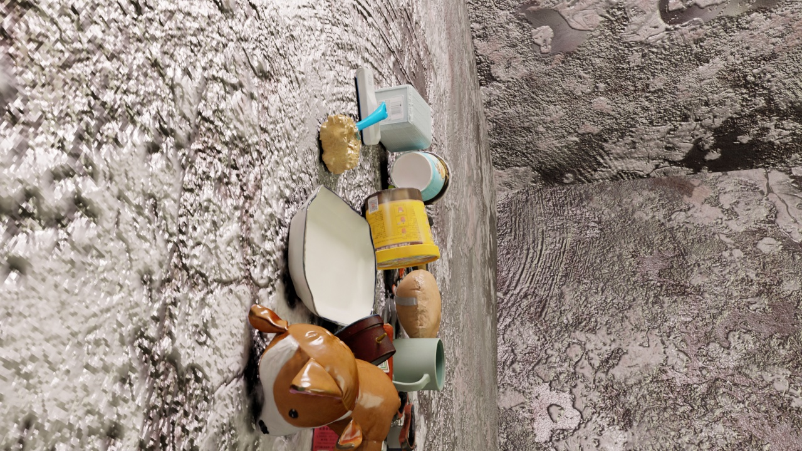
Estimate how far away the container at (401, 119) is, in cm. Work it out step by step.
Opposite edges: (403, 84), (403, 151)
Real size across the view ≈ 12.1 cm
Size in the image = 151 − 84 = 67 px
Focal length ≈ 570 px
Depth = focal length × real size / size in the image = 570 × 12.1 / 67 = 102.9 cm
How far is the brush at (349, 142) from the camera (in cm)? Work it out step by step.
Opposite edges: (319, 134), (387, 116)
Real size across the view ≈ 10.6 cm
Size in the image = √((387 − 319)² + (134 − 116)²) = 70 px
Depth = focal length × real size / size in the image = 570 × 10.6 / 70 = 86.3 cm
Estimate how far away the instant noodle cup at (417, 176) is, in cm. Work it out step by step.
Opposite edges: (390, 175), (449, 175)
Real size across the view ≈ 11.2 cm
Size in the image = 449 − 390 = 59 px
Depth = focal length × real size / size in the image = 570 × 11.2 / 59 = 108.2 cm
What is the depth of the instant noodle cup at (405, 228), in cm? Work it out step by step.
Opposite edges: (389, 189), (410, 267)
Real size across the view ≈ 13.0 cm
Size in the image = √((410 − 389)² + (267 − 189)²) = 81 px
Depth = focal length × real size / size in the image = 570 × 13.0 / 81 = 91.5 cm
